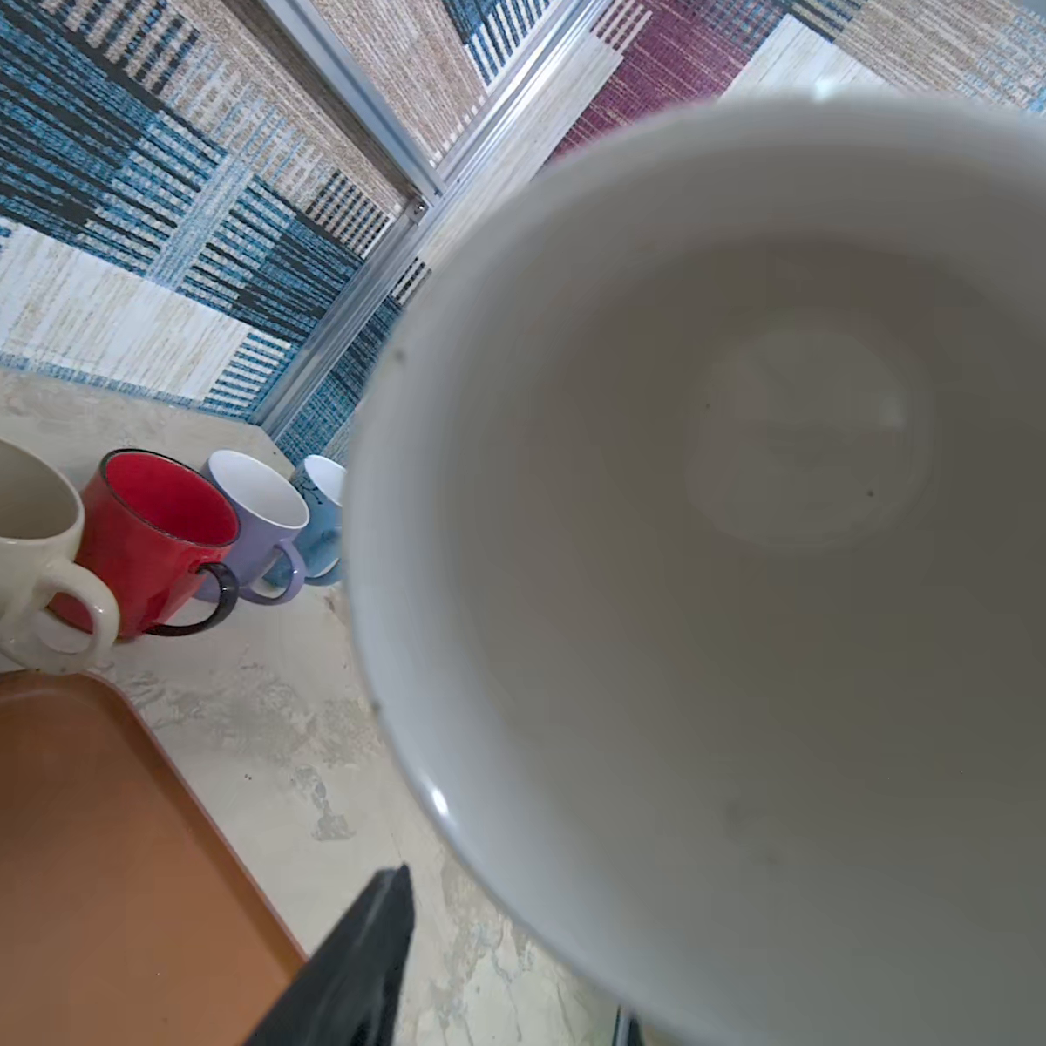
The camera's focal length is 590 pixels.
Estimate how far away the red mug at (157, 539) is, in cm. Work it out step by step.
True span ≈ 11.5 cm
Edges: (156, 633), (158, 454)
Span in pixels = √((158 − 156)² + (633 − 454)²) = 179 px
Distance = focal length × true span ÷ span in pixels = 590 × 11.5 ÷ 179 = 37.9 cm
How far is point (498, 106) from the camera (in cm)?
75.2
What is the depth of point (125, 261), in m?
0.557
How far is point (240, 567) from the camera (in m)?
0.456
